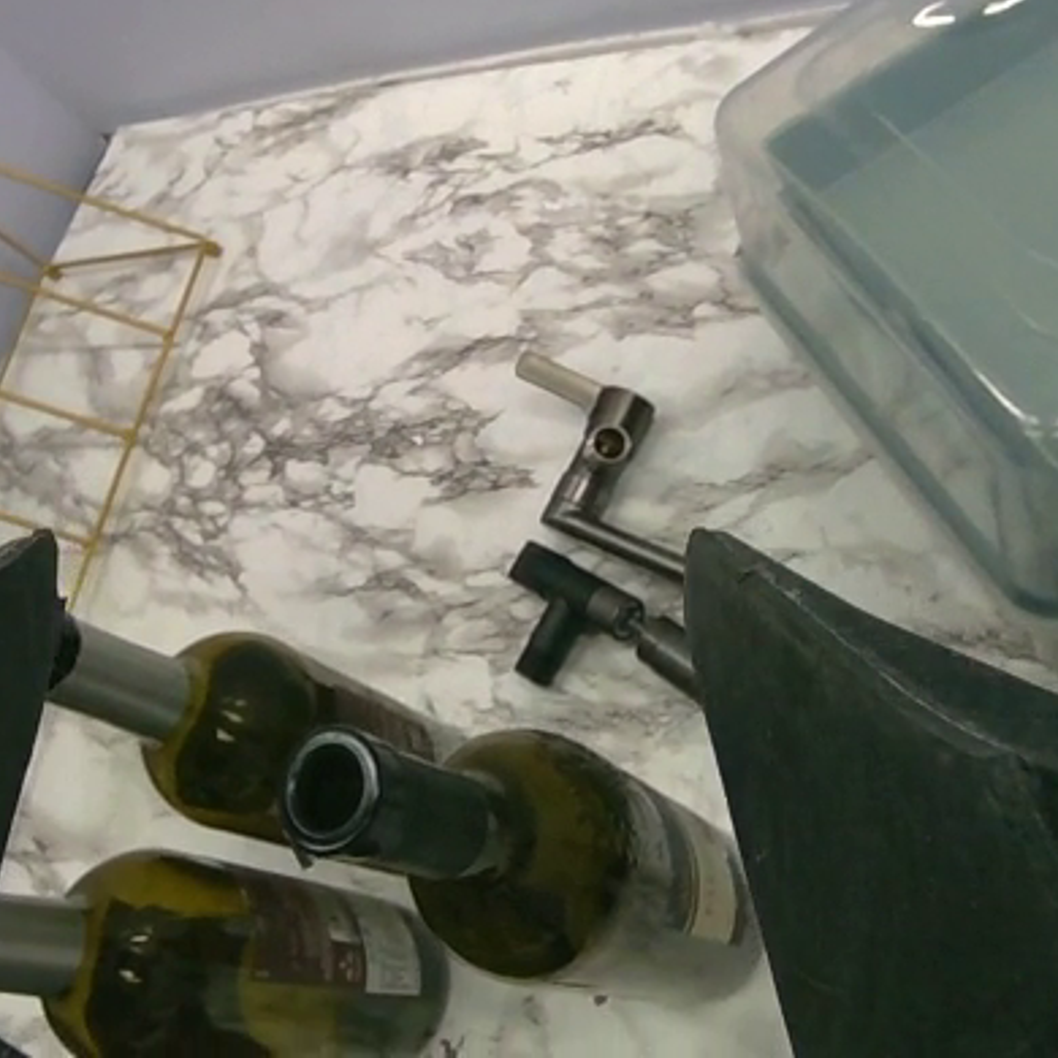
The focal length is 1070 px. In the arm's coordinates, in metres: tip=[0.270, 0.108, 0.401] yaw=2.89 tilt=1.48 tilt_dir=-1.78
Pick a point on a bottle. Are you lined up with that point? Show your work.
Bottle: at (554, 869)
Going straight down, the gripper lands at: (854, 924)
Offset right in the image ≈ -0.048 m
Offset up in the image ≈ -0.006 m, ignoring height (the point only appears above the landing spot because of the viewpoint)
Image right, in the arm's axes = (cos(yaw), sin(yaw)) = (cos(2.89), sin(2.89)) = (-0.969, 0.249)
Image up, in the arm's axes = (-sin(yaw), cos(yaw)) = (-0.249, -0.969)
Move = offset right * image right + offset up * image up = -0.048 * (-0.969, 0.249) + (-0.006) * (-0.249, -0.969) = (0.048, -0.006) m
Goal = tip + move = (0.270, 0.108) + (0.048, -0.006) = (0.318, 0.102) m
Length of the move = sqrt(0.048^2 + (-0.006)^2) = 0.048 m
Lined up (within 0.02 m)? 0.048 >= 0.02, so no
